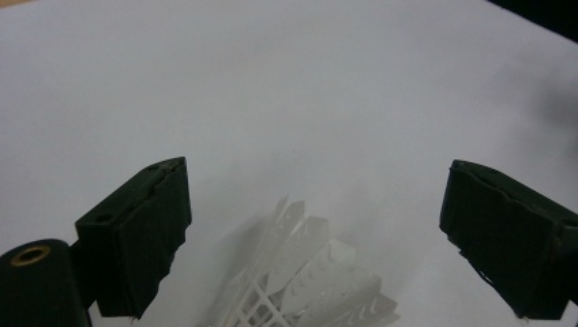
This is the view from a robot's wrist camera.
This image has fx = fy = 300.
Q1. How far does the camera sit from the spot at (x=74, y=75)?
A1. Around 20.1 centimeters.

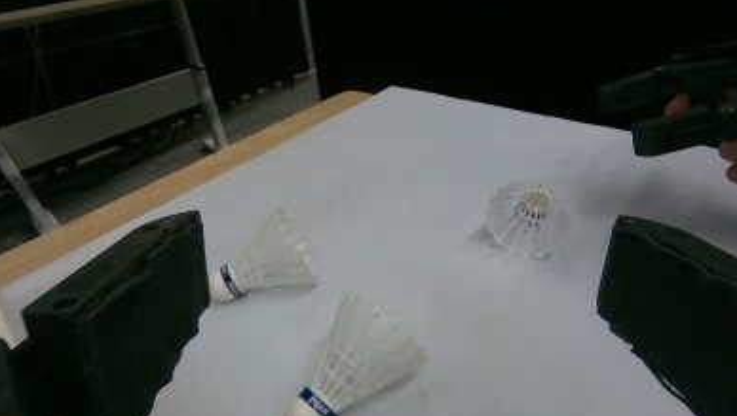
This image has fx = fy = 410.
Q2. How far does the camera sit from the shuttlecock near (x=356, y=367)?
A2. Around 22.0 centimeters.

